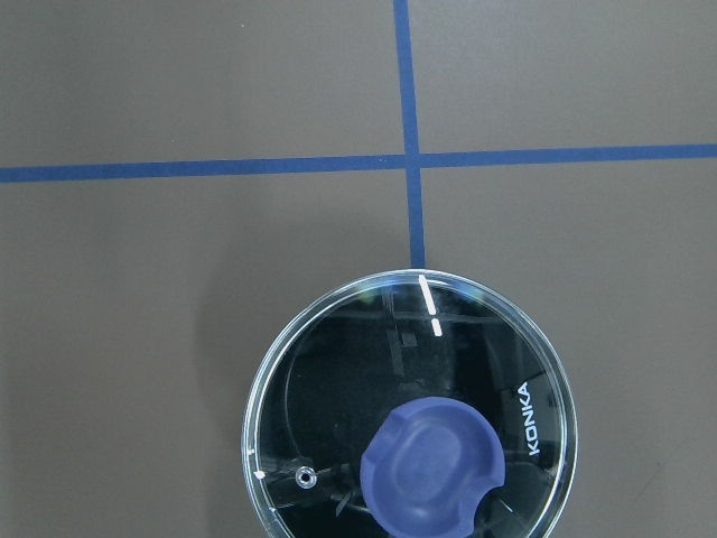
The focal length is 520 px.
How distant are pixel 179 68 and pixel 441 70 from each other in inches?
7.13

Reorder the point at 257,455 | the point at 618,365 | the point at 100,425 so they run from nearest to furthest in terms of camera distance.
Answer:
the point at 257,455 < the point at 100,425 < the point at 618,365

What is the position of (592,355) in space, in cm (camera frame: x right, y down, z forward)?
(16.6, 6.0, 37.0)

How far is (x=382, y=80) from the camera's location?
0.364 m

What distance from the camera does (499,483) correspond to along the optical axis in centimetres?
22.6

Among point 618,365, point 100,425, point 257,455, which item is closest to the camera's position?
point 257,455

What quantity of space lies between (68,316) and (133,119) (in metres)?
0.139

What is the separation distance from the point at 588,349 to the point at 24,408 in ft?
1.274

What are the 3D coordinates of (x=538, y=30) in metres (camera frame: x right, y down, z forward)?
(0.129, -0.172, 0.372)

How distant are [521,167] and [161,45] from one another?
0.263 metres

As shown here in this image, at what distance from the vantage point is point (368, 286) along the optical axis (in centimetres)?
27.3

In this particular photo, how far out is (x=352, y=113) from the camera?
0.362m

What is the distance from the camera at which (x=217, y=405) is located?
0.352 meters

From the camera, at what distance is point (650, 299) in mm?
373

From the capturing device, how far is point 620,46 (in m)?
0.375

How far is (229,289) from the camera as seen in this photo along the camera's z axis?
13.93 inches

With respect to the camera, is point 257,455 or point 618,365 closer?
point 257,455

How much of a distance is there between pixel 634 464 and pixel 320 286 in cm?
25.7

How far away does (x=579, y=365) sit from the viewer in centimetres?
36.9

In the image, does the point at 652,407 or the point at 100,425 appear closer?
the point at 100,425

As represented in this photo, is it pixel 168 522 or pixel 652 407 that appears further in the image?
pixel 652 407

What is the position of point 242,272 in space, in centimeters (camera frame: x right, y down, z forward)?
(-7.9, 0.1, 35.5)

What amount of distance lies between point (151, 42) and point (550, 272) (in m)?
0.319
